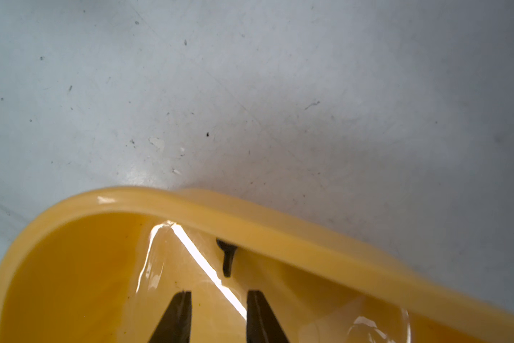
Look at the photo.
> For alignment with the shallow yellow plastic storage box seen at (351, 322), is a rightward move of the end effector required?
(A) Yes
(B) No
(A)
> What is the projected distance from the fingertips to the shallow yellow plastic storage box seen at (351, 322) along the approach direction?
0.006 m.
